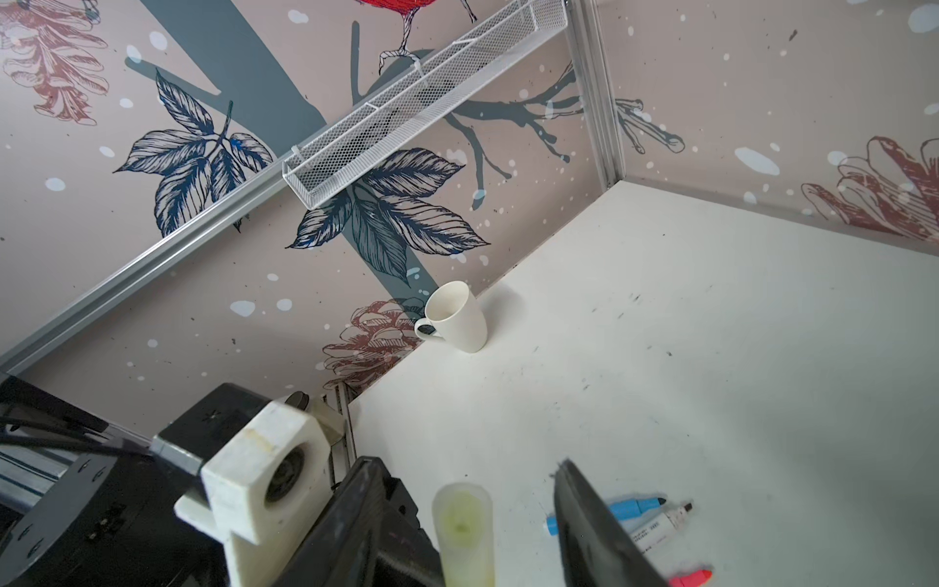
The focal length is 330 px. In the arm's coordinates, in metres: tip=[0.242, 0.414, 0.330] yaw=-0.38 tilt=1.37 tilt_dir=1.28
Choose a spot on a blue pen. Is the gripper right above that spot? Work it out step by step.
Blue pen: pixel (630, 508)
Where the gripper would land: below the image
Error right in the image ≈ 0.039 m
Error up in the image ≈ 0.085 m
Image right, in the arm's axes = (cos(yaw), sin(yaw)) = (cos(-0.38), sin(-0.38)) = (0.929, -0.371)
Image up, in the arm's axes = (-sin(yaw), cos(yaw)) = (0.371, 0.929)
Move = error right · image right + error up · image up = 0.039 · (0.929, -0.371) + 0.085 · (0.371, 0.929) = (0.068, 0.064) m
New position = tip + move = (0.242, 0.414) + (0.068, 0.064) = (0.310, 0.478) m
Length of the move = √(0.068² + 0.064²) = 0.093 m
Lined up (within 0.02 m)? 0.093 ≥ 0.02, so no
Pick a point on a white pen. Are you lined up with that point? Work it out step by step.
White pen: pixel (660, 529)
Where the gripper would land: below the image
Error right in the image ≈ 0.059 m
Error up in the image ≈ 0.065 m
Image right, in the arm's axes = (cos(yaw), sin(yaw)) = (cos(-0.38), sin(-0.38)) = (0.929, -0.371)
Image up, in the arm's axes = (-sin(yaw), cos(yaw)) = (0.371, 0.929)
Move = error right · image right + error up · image up = 0.059 · (0.929, -0.371) + 0.065 · (0.371, 0.929) = (0.079, 0.038) m
New position = tip + move = (0.242, 0.414) + (0.079, 0.038) = (0.321, 0.452) m
Length of the move = √(0.079² + 0.038²) = 0.088 m
Lined up (within 0.02 m)? 0.088 ≥ 0.02, so no
